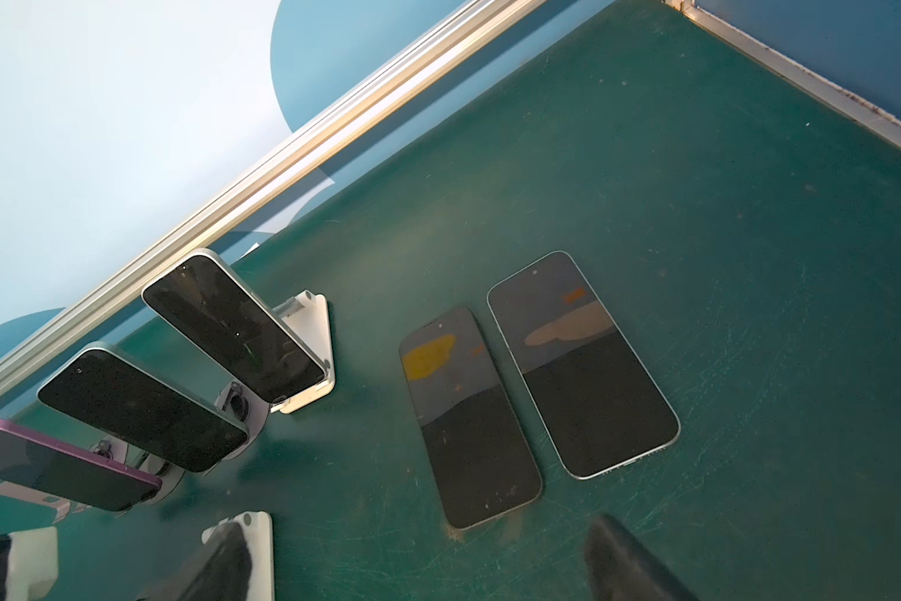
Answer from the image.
Q: How far does the dark phone at pixel [103, 391] sit from the gripper fingertips? Roughly is fine.
A: 12 in
Q: How far does the black phone at pixel [486, 471] sit from the gripper fingertips? Roughly is fine.
A: 7 in
